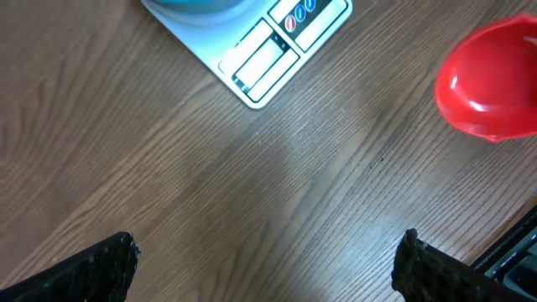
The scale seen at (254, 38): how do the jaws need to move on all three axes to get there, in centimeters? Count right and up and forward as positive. (-1.5, 5.4, 22.6)
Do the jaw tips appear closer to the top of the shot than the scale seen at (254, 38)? no
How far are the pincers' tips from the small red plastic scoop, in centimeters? 15.0
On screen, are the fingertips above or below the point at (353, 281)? above
